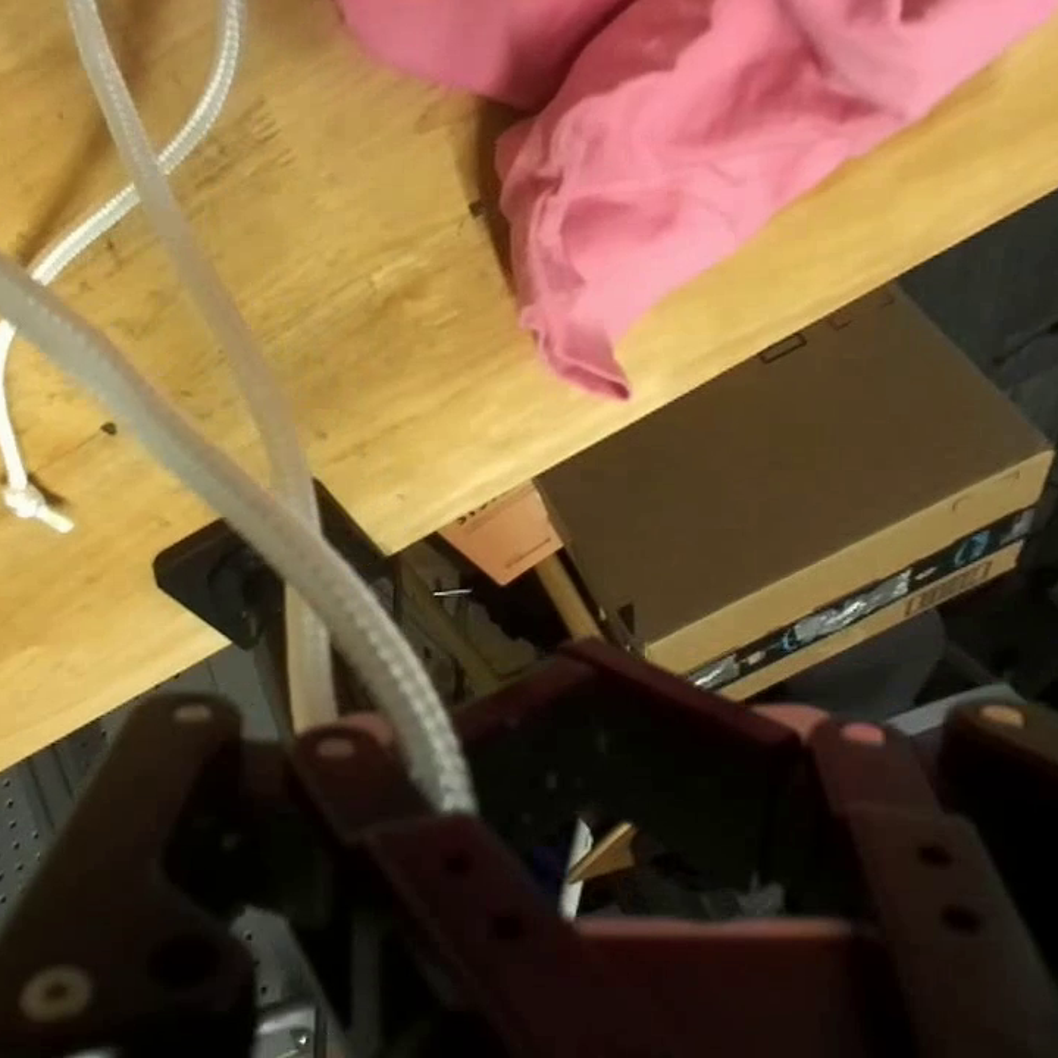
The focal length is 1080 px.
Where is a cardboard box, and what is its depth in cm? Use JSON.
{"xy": [816, 497], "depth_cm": 83.7}
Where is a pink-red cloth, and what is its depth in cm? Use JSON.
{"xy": [725, 93], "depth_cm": 29.2}
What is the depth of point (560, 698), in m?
0.137
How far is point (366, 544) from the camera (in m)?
0.452
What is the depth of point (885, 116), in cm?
29.8
